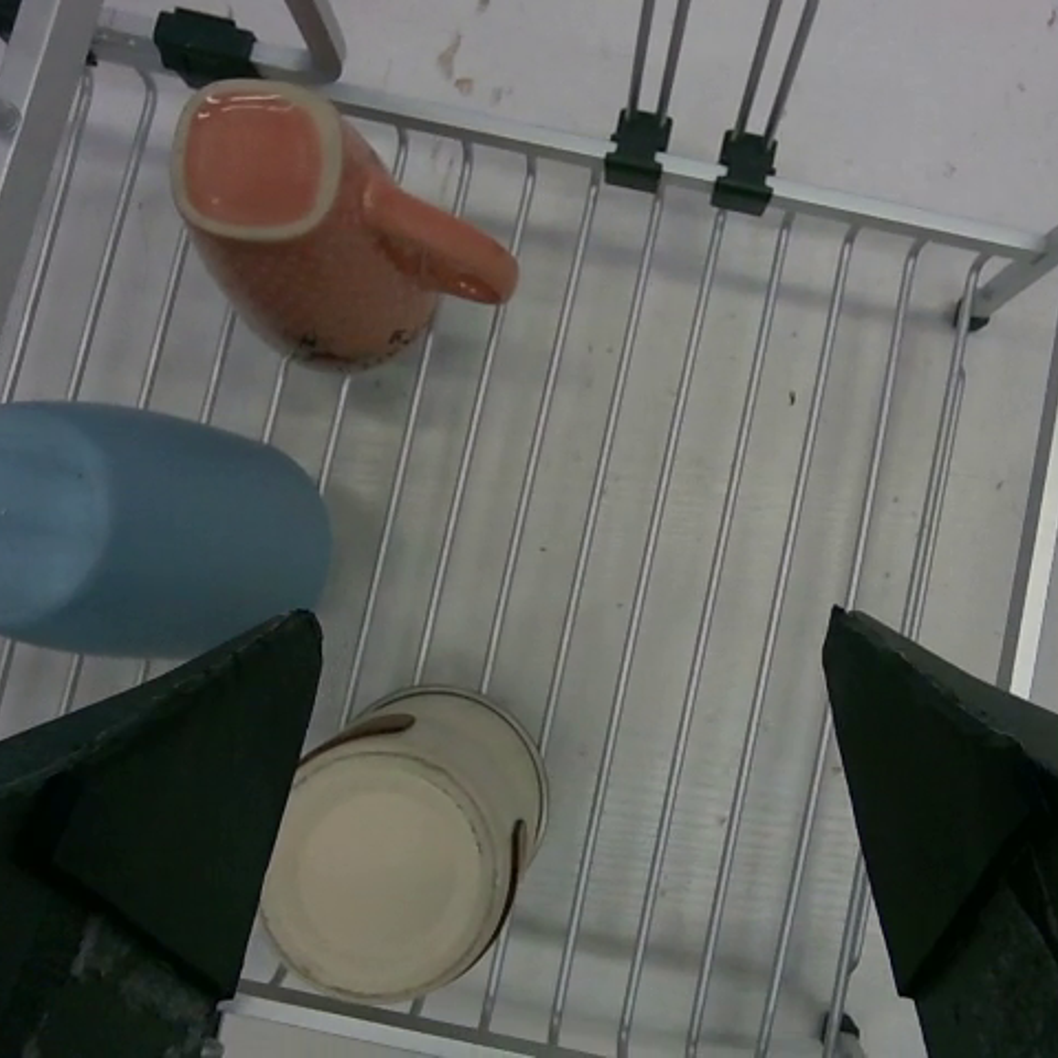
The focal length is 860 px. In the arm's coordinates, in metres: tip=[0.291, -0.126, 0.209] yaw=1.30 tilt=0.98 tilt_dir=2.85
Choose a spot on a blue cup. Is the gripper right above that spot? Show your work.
Blue cup: at (109, 530)
Where the gripper would land: (571, 665)
Offset right in the picture: about -0.105 m
Offset up in the picture: about 0.032 m
Picture right, in the arm's axes = (cos(yaw), sin(yaw)) = (cos(1.30), sin(1.30)) = (0.267, 0.964)
Picture up, in the arm's axes = (-sin(yaw), cos(yaw)) = (-0.964, 0.267)
Move = offset right * picture right + offset up * picture up = -0.105 * (0.267, 0.964) + 0.032 * (-0.964, 0.267) = (-0.059, -0.093) m
Goal = tip + move = (0.291, -0.126) + (-0.059, -0.093) = (0.232, -0.219) m
Length of the move = sqrt((-0.059)^2 + (-0.093)^2) = 0.110 m
Lined up (within 0.02 m)? 0.110 >= 0.02, so no
